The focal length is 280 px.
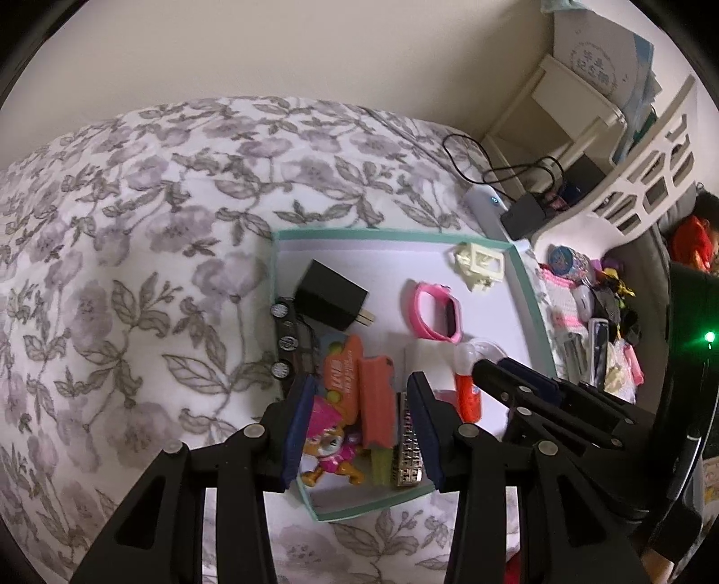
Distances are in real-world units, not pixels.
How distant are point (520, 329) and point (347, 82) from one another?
479 mm

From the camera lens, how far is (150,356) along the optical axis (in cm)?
17.9

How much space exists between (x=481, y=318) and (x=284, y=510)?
270 millimetres

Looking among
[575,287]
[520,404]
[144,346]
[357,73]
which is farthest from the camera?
[575,287]

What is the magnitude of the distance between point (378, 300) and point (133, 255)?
0.814ft

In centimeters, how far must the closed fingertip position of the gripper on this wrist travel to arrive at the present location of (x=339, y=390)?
6.9

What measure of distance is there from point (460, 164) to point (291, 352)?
0.422 meters

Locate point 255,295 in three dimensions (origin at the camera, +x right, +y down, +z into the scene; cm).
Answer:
(-8.8, -1.1, 22.5)

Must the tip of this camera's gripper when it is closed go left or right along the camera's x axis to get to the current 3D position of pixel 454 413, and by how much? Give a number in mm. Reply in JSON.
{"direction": "right", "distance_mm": 34}

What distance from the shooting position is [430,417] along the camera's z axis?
0.088 m

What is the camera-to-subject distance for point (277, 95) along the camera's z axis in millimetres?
346

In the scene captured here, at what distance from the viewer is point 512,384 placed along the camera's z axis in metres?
0.136

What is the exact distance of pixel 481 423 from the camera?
0.780 feet

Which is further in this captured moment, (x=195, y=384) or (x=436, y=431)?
(x=195, y=384)

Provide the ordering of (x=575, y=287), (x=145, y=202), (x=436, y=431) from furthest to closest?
(x=575, y=287) → (x=145, y=202) → (x=436, y=431)

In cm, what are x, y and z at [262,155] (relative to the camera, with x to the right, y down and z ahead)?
(-11.6, -18.6, 28.5)

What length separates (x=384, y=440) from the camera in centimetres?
17.5

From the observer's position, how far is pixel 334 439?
0.154 m

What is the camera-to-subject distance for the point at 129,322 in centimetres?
18.0

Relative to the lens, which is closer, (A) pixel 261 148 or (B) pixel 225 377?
(B) pixel 225 377

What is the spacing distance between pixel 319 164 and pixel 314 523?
14.66 inches

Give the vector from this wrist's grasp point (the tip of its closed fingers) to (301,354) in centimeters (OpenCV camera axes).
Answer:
(-3.7, -0.5, 4.7)

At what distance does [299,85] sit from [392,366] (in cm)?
46.0

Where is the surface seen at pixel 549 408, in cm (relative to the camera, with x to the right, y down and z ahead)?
(9.4, 4.9, 10.5)

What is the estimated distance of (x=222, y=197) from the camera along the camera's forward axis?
24.9cm

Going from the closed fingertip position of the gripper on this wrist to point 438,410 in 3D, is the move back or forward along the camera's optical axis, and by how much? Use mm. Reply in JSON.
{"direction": "back", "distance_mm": 40}

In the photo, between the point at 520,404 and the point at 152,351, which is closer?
the point at 520,404
